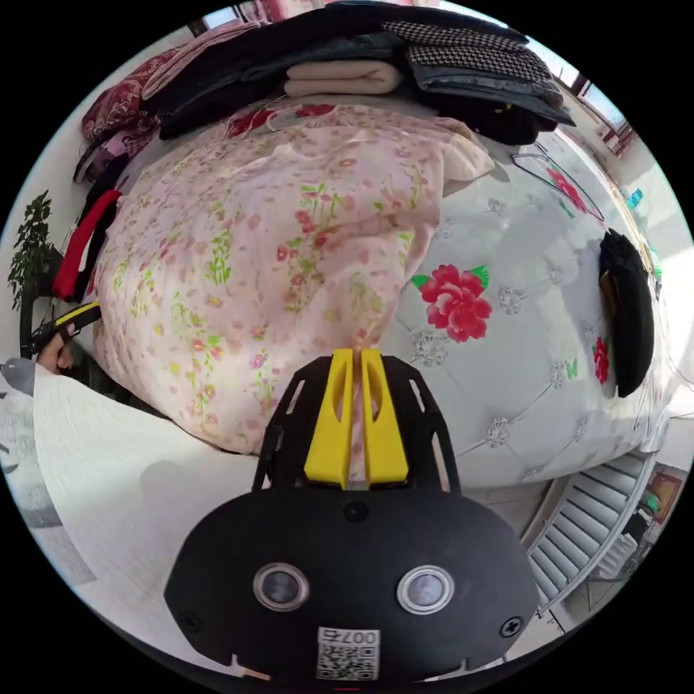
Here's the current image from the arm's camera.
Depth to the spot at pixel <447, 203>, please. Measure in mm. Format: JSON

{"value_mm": 214}

